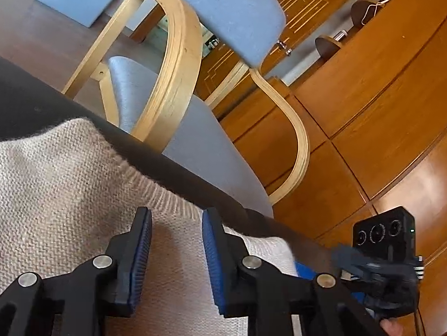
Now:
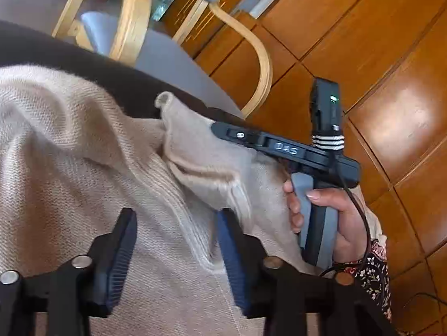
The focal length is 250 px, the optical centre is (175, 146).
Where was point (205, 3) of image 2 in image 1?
[246, 68]
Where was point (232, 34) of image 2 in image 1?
[264, 102]
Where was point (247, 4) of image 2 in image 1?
[280, 70]
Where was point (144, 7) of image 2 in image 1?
[191, 71]
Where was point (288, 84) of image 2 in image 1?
[313, 164]
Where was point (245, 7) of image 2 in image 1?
[278, 73]
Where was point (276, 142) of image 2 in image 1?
hidden
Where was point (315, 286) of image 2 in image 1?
on the gripper
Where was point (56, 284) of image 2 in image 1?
on the gripper
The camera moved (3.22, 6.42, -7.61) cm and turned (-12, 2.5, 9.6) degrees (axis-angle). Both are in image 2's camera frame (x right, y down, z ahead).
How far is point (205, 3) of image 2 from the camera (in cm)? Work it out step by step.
In image 1: (246, 68)
Lens distortion: too large to triangulate
Estimated depth: about 76.9 cm
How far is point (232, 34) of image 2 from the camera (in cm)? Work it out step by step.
In image 1: (264, 102)
Lens distortion: too large to triangulate
Estimated depth: about 146.5 cm
